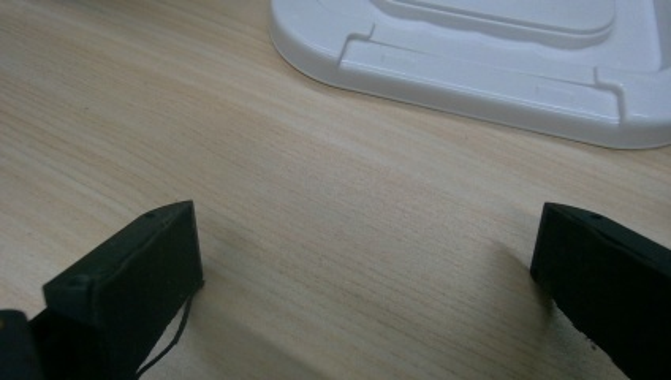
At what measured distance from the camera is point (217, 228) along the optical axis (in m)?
0.10

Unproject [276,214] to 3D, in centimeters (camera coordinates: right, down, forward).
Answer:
(-1.8, 0.8, 10.5)

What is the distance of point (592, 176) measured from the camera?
11.1cm

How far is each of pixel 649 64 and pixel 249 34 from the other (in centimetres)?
15.4

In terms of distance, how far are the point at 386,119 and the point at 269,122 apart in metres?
0.04

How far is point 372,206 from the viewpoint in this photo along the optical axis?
106mm

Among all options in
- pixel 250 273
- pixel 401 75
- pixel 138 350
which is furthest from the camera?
pixel 401 75

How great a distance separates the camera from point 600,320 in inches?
2.63

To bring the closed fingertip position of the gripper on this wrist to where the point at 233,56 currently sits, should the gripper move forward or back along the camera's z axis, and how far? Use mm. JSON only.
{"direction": "forward", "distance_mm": 24}

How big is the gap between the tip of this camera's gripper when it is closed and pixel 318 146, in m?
0.03

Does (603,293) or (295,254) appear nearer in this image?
(603,293)

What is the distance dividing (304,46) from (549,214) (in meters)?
0.09

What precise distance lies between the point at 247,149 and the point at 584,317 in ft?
0.33

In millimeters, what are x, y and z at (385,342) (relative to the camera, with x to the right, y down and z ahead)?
(13, 39, 89)

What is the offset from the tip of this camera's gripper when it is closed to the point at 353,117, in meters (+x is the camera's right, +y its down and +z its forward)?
(-0.002, -0.032, 0.010)

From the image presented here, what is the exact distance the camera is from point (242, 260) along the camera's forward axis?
0.10 m

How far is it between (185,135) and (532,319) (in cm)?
12.1

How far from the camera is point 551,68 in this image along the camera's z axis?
122 millimetres

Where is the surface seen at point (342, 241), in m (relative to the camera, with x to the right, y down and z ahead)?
(0.002, 0.015, 0.101)

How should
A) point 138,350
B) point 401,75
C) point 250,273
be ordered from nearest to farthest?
point 138,350 → point 250,273 → point 401,75

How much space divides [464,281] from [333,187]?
0.05 metres

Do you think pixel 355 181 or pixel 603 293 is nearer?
pixel 603 293

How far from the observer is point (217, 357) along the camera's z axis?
0.09m

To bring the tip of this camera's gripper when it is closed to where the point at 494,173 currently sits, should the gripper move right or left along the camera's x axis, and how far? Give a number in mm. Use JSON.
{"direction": "right", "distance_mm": 43}

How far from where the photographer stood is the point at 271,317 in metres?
0.09

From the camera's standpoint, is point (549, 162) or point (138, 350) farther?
point (549, 162)

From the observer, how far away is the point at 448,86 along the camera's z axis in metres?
0.12
